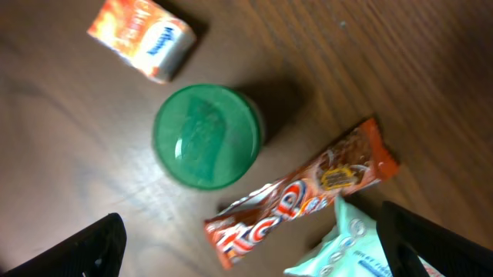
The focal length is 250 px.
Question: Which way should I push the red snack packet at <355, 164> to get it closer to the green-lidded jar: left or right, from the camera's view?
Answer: left

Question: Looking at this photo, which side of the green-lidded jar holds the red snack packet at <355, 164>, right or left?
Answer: right

